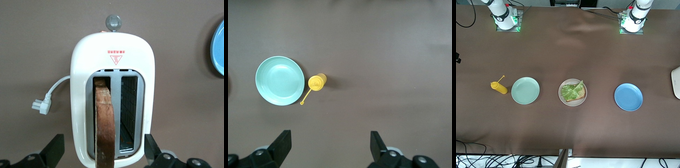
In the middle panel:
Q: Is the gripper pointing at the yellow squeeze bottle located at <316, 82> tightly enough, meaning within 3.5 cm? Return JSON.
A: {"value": false}
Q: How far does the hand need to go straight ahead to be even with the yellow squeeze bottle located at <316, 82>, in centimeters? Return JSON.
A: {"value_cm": 25}
